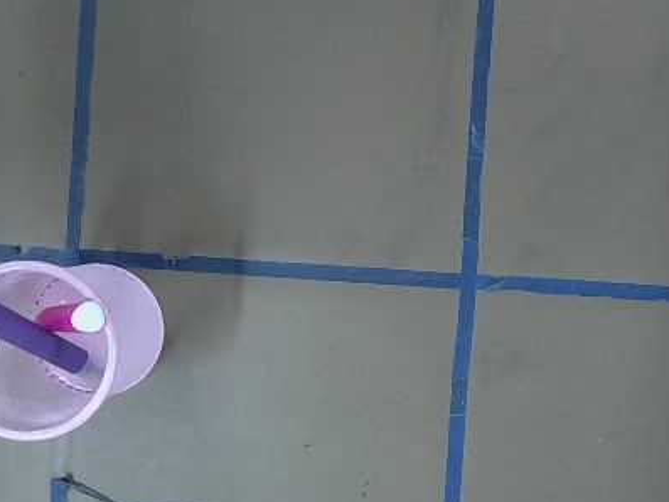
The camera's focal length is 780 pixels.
**Question:** Estimate the camera's range to the surface at x=12, y=176. Use cm. Round it.
**Answer:** Roughly 50 cm.

**Question:** Estimate the camera's range to the surface at x=639, y=386. Use cm. Round it.
**Answer:** Roughly 48 cm.

**Question:** Estimate the camera's range to the surface at x=69, y=202. Use cm. Round it.
**Answer:** Roughly 50 cm.

**Question:** Estimate the camera's range to the surface at x=115, y=209. Use cm. Round it.
**Answer:** Roughly 50 cm.

